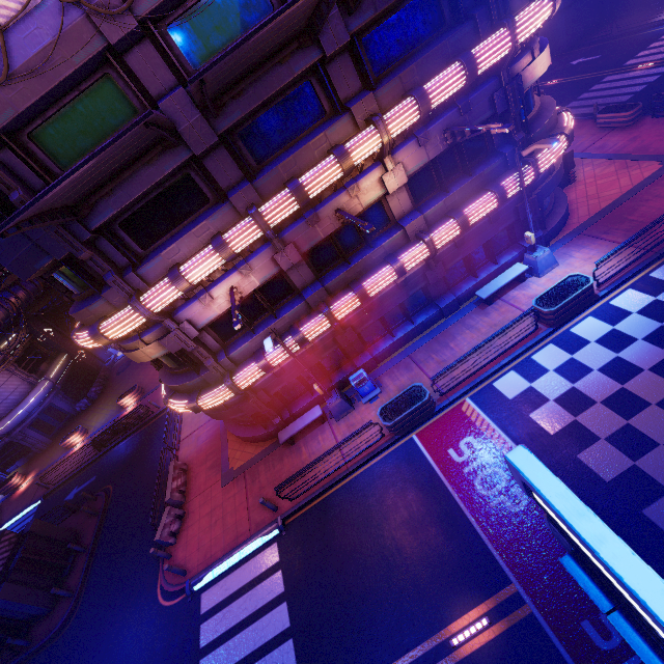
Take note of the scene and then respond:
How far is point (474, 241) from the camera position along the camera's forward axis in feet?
49.5

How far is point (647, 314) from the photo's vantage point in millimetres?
11867

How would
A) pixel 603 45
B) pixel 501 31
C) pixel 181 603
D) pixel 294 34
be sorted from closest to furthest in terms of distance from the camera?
1. pixel 294 34
2. pixel 501 31
3. pixel 181 603
4. pixel 603 45

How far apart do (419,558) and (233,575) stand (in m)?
7.72

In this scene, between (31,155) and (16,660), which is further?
(16,660)

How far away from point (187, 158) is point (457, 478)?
13741 millimetres

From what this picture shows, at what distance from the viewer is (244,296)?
13.0 metres

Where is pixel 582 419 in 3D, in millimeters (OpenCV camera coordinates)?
(8072, 2824, 10695)

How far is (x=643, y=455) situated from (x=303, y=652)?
11.6m

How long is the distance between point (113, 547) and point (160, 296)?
51.9 feet

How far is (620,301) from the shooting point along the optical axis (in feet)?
41.8

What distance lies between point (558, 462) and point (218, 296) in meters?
12.8

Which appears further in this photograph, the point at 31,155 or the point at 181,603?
the point at 181,603

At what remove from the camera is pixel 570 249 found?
15.5 metres

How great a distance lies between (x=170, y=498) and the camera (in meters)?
16.8

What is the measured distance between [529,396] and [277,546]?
442 inches

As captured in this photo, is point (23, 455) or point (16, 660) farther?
point (23, 455)

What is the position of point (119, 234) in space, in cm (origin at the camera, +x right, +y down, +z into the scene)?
(-718, -328, 1124)

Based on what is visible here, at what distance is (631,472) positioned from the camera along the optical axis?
9.21 m

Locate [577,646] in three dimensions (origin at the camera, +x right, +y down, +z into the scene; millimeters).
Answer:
(5644, 7243, 7637)

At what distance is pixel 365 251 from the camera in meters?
13.9

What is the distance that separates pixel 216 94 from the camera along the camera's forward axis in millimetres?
9516

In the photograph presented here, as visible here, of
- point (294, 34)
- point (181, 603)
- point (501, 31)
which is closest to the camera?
point (294, 34)
